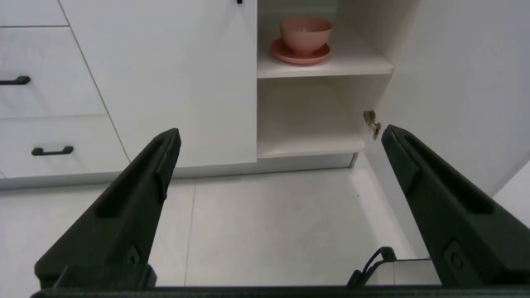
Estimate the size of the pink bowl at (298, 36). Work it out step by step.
Actual size ≈ 12.7 cm
Edge pixels: (281, 36), (329, 36)
Size in the image = 329 − 281 = 48 px
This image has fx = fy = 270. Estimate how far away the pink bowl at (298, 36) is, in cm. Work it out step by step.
Depth = focal length × actual size ÷ size in the image = 270 × 12.7 ÷ 48 = 71.4 cm
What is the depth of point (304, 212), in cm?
86.7
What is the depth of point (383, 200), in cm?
90.5
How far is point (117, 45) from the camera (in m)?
0.597
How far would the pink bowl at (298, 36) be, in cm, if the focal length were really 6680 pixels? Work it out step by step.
Depth = focal length × actual size ÷ size in the image = 6680 × 12.7 ÷ 48 = 1767.4 cm
